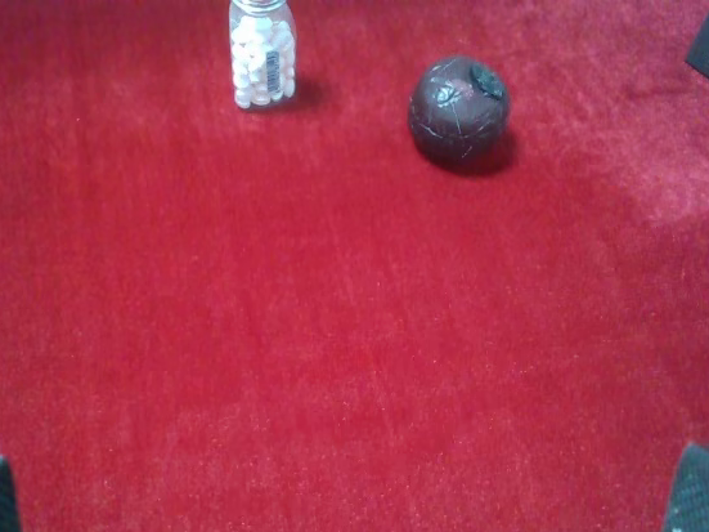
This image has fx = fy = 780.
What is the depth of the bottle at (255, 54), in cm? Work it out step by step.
True size ~ 3.9 cm
Endpoints: (230, 54), (295, 54)
Size in the image = 295 - 230 = 65 px
Distance = focal length * true size / size in the image = 780 * 3.9 / 65 = 46.8 cm
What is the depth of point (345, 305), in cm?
42.7
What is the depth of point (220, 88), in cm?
50.9
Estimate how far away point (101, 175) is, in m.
0.465
